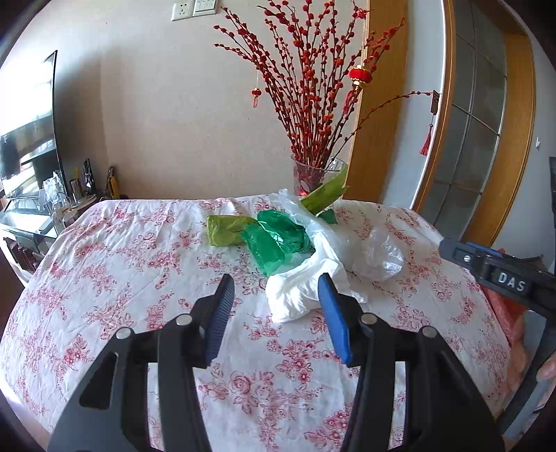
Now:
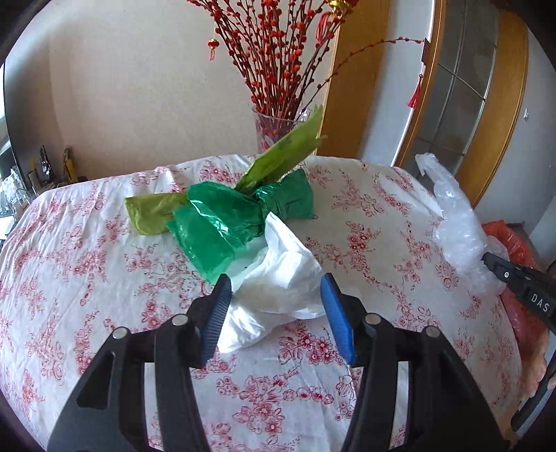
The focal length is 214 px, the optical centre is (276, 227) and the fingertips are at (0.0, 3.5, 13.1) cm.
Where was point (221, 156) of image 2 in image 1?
[269, 195]
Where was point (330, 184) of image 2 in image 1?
[351, 221]
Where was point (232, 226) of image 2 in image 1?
[286, 239]
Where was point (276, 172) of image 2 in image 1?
[313, 211]
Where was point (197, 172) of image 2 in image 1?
[253, 206]
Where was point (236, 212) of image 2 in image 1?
[287, 232]
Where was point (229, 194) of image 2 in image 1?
[284, 220]
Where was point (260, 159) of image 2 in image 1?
[302, 201]
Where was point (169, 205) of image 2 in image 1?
[239, 225]
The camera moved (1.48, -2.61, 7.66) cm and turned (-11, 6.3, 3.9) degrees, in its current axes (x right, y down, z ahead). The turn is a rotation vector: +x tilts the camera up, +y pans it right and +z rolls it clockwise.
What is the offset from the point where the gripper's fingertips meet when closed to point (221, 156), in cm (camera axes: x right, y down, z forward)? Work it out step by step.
Same point in image 1: (269, 195)
Lens distortion: too large to triangulate
Depth by eye ≈ 24.0 cm
Right of the camera ≈ -6.5 cm
Down from the camera ≈ -8.4 cm
From the fingertips = (right, down, depth) - fingertips = (-6.5, -8.4, 24.0) - (0.0, 3.5, 13.1) = (-6.5, -11.9, 10.9) cm
Would closing now pinch that exact spot? no
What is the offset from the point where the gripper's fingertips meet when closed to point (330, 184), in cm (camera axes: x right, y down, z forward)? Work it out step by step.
Same point in image 1: (351, 221)
Lens distortion: small
Without the rotation = (351, 221) rotated by (11, -6.3, -3.9) degrees = (325, 176)
Disparity in y = 176 - 184 = -8 px, too small to triangulate
Depth by eye ≈ 24.8 cm
Right of the camera ≈ 6.5 cm
Down from the camera ≈ -5.2 cm
From the fingertips = (right, down, depth) - fingertips = (6.5, -5.2, 24.8) - (0.0, 3.5, 13.1) = (6.5, -8.7, 11.7) cm
Would closing now pinch that exact spot? no
